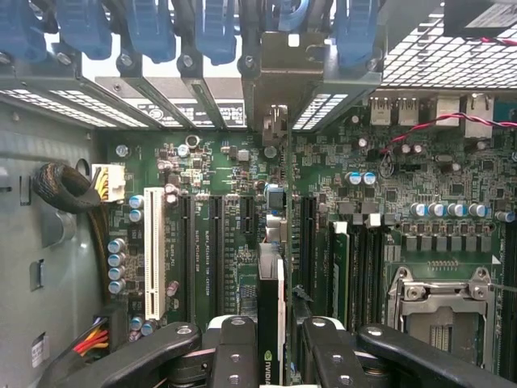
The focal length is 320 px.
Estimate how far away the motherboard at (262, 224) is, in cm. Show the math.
Physical size ≈ 27.7 cm
Endpoints: (110, 211), (508, 246)
Apparent size = √((508 − 110)² + (246 − 211)²) = 400 px
Distance = focal length × physical size ÷ apparent size = 320 × 27.7 ÷ 400 = 22.2 cm
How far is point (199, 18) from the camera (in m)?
0.091
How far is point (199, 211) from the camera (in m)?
0.216
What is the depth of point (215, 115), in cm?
17.1
